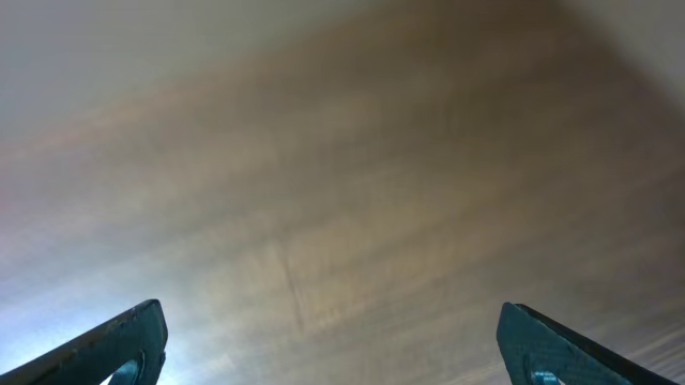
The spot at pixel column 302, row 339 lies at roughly 0.325 metres from the camera.
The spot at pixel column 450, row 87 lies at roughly 0.439 metres from the camera.
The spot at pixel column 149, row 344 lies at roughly 0.086 metres from the camera.
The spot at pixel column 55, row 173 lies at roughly 0.439 metres from the camera.
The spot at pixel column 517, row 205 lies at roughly 0.362 metres from the camera.
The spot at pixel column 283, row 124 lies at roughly 0.438 metres from the camera.
